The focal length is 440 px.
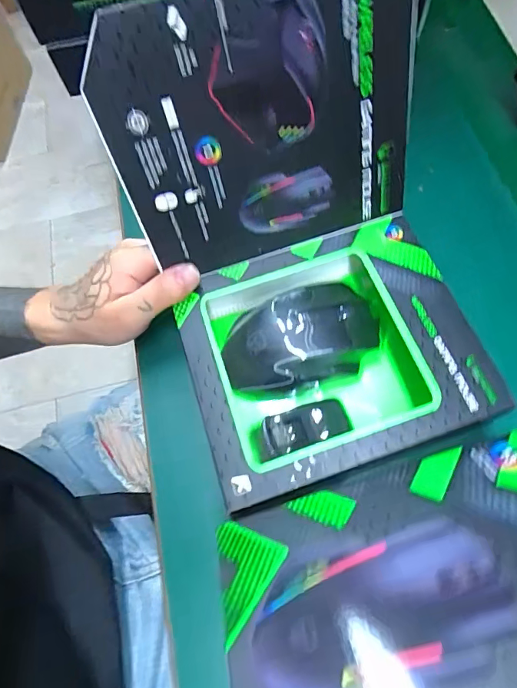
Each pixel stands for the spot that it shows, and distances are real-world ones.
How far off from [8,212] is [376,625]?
1.573 metres

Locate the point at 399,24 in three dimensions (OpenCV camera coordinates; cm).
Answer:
(7.7, -17.4, 23.0)

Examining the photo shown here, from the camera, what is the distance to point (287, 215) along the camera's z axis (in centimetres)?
29.5

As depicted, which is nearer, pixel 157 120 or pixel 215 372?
pixel 157 120

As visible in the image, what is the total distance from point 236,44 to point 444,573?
272 mm

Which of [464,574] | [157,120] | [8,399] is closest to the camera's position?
[464,574]

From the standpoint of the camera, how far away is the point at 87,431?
49.6 cm

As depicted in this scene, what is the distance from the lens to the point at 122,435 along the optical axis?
1.660 ft

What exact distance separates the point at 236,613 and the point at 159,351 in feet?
0.641

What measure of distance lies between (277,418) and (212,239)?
0.419 feet

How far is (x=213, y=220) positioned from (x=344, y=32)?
0.419 ft

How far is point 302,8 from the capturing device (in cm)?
21.2

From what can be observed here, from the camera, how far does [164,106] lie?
0.230 m

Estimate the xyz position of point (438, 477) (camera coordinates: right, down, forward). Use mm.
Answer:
(99, 73, 238)

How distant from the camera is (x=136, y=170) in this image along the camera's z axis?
25.1 cm

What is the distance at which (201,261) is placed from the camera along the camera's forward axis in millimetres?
307

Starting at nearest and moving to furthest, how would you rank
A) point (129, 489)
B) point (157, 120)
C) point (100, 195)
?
point (157, 120) → point (129, 489) → point (100, 195)

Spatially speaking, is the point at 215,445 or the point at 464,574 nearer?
the point at 464,574

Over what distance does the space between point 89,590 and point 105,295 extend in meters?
0.244

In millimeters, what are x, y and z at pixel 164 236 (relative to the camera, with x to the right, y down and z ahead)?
(-61, -70, 288)

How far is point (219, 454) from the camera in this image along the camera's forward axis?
267 millimetres

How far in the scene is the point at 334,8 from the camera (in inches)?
8.63

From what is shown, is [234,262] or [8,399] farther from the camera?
[8,399]
